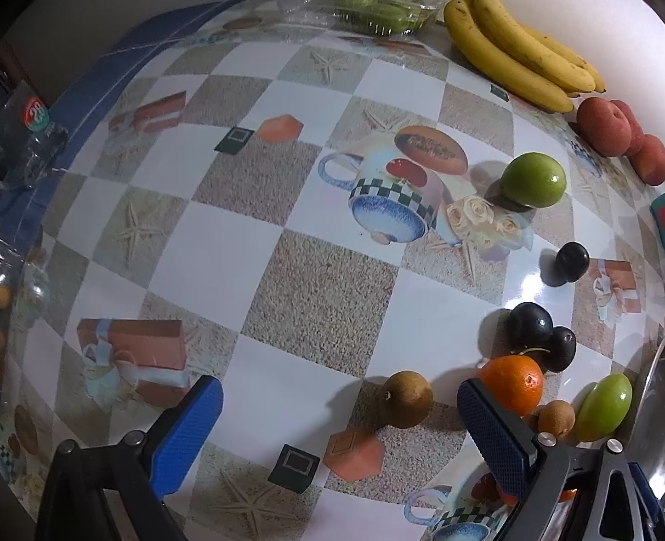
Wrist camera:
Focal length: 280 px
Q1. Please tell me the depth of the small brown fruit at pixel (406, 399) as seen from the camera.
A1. About 0.11 m.

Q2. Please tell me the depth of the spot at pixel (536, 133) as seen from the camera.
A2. About 0.19 m.

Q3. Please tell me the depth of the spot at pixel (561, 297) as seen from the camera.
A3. About 0.15 m.

